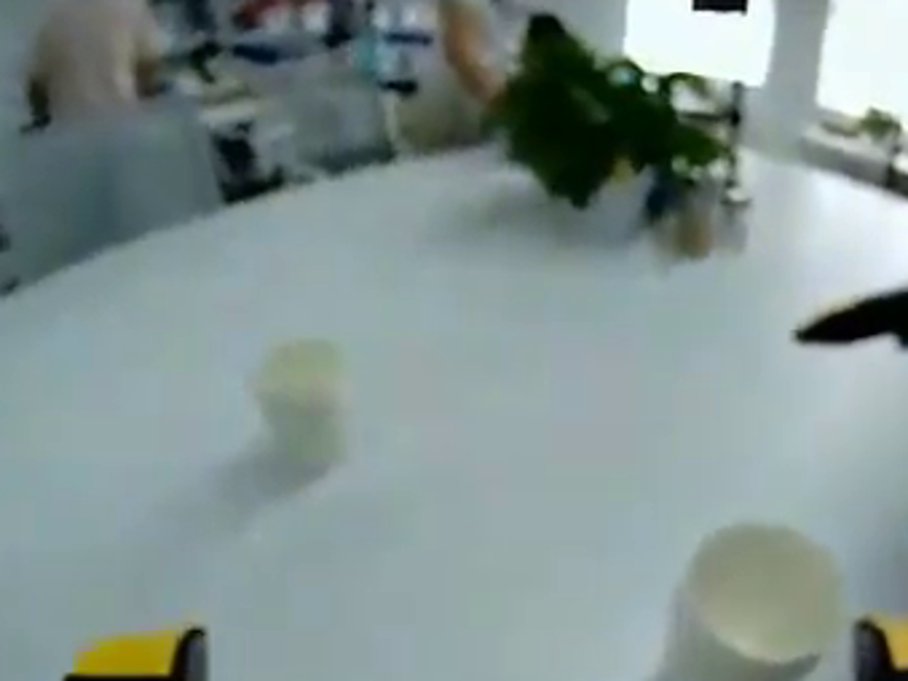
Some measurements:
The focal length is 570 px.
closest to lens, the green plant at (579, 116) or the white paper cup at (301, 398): The white paper cup
